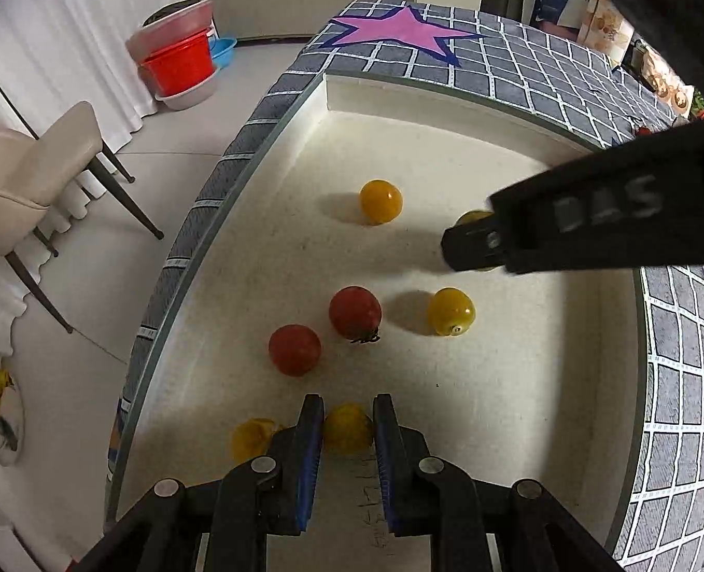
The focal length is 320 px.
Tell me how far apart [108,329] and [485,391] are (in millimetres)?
1006

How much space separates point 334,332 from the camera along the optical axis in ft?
0.46

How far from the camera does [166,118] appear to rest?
1183mm

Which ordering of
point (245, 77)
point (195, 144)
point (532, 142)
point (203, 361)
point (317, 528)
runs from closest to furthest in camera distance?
point (317, 528), point (203, 361), point (532, 142), point (195, 144), point (245, 77)

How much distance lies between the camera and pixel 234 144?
0.676ft

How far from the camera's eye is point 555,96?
245 mm

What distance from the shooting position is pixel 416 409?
0.409 ft

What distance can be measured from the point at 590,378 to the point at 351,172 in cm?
17.7

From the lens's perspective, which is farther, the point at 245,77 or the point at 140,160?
the point at 245,77

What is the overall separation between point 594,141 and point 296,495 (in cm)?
34.6

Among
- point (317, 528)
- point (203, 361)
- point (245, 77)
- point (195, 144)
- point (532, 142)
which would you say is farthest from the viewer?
point (245, 77)

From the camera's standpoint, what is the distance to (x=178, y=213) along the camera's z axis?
35.66 inches

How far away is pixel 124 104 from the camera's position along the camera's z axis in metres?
1.02

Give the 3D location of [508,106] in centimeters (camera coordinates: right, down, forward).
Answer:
(10.4, -12.4, 17.3)

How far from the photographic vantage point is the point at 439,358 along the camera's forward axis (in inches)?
5.27

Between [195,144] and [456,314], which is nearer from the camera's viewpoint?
[456,314]

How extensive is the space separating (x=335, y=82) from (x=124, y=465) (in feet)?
0.83

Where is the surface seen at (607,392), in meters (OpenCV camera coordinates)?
(0.130, 0.049, 0.116)

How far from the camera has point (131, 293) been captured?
2.603ft

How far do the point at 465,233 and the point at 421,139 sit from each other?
112 mm

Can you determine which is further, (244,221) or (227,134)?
(227,134)

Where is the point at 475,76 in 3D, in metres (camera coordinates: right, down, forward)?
(0.119, -0.209, 0.248)

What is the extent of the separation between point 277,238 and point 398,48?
27.4cm
